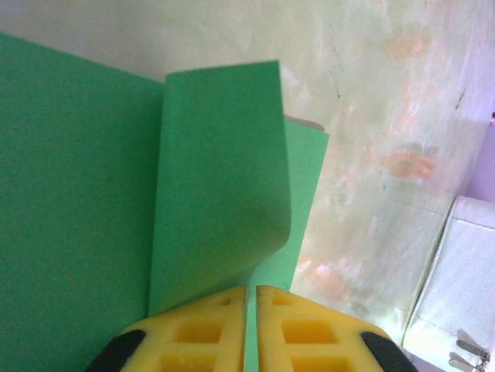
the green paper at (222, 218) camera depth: 6.9 cm
